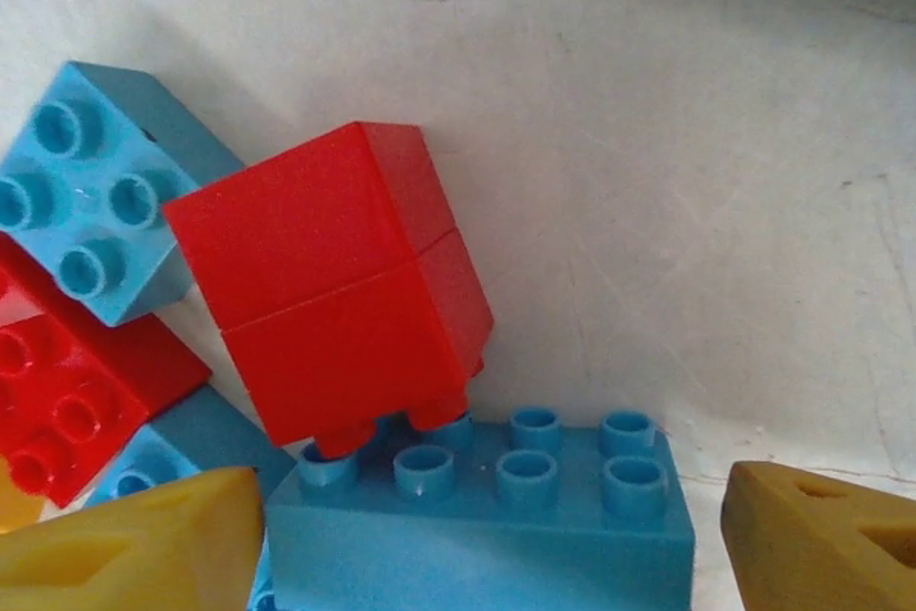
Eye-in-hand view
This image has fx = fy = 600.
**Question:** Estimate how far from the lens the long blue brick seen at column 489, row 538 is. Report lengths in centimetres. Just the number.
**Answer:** 8.6

